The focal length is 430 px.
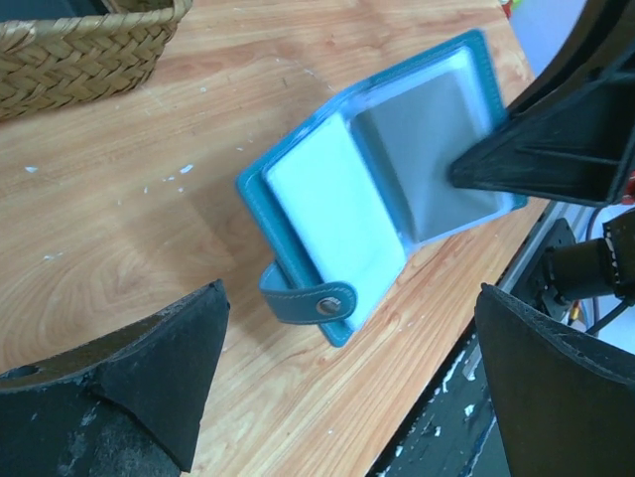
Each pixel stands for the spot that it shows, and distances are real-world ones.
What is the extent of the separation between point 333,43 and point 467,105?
0.18 metres

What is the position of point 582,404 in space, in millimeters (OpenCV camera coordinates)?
(50, 32, 76)

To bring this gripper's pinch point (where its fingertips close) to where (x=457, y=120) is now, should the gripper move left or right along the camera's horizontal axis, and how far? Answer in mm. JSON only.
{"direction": "right", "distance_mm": 58}

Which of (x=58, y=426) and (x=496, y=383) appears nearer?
(x=58, y=426)

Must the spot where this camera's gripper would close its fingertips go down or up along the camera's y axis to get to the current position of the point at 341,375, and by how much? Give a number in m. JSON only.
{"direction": "down", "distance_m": 0.067}

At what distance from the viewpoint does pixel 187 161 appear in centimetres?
24.5

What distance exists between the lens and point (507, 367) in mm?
114

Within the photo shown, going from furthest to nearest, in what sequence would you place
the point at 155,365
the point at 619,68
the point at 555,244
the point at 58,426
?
the point at 555,244, the point at 619,68, the point at 155,365, the point at 58,426

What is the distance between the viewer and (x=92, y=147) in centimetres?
21.7

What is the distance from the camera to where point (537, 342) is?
0.10 metres

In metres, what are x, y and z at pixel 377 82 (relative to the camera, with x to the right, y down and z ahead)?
(0.029, -0.075, 0.206)

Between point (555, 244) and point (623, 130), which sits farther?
point (555, 244)

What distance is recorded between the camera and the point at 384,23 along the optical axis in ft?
1.32

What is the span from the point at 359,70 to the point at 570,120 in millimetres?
203

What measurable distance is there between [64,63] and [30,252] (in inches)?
3.12

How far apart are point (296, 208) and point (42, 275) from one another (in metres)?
0.11

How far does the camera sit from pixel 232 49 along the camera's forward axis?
284 millimetres

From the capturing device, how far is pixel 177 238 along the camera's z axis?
0.23 m

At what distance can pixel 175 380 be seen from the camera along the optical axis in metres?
0.11

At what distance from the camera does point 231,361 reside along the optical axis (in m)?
0.23

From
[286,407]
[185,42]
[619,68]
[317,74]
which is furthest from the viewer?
[317,74]

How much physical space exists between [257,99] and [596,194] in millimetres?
210

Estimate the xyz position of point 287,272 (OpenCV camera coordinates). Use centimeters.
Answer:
(-1.3, 1.5, 19.4)

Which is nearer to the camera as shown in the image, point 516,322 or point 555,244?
point 516,322

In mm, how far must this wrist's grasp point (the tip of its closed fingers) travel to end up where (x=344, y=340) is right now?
70

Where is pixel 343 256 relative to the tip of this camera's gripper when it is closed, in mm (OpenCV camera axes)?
(1, -10, 57)
